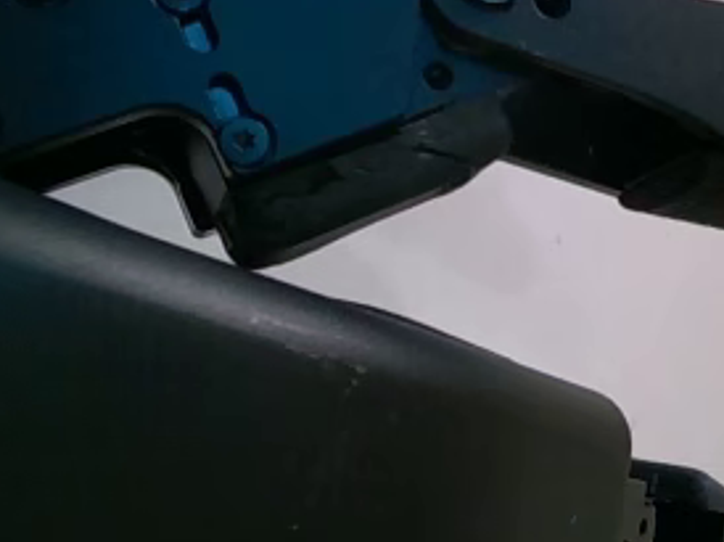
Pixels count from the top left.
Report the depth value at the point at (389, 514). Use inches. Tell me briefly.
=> The camera is 2.8 inches from the point at (389, 514).
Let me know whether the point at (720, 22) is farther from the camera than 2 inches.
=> yes
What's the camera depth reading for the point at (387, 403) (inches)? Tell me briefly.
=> It's 2.8 inches away.
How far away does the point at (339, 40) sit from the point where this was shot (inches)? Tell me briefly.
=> 3.2 inches or so.
